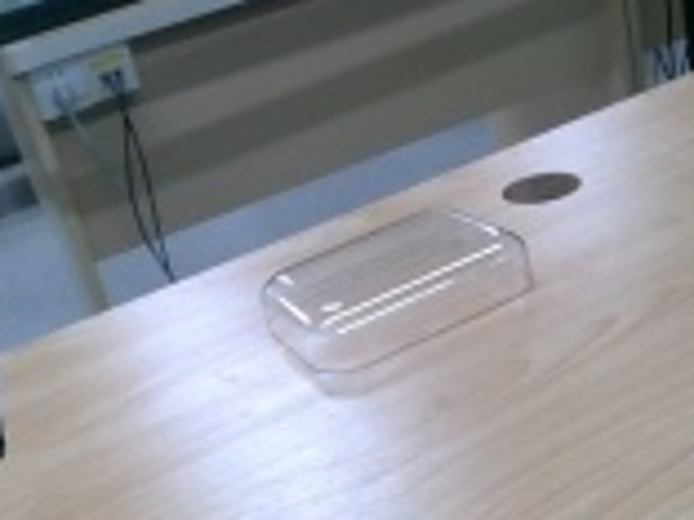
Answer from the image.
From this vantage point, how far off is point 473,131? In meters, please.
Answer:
1.510
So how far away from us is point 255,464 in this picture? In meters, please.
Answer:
0.429
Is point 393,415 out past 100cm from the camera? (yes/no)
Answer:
No
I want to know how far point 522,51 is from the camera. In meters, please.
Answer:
1.493
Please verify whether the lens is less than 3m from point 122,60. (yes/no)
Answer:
Yes
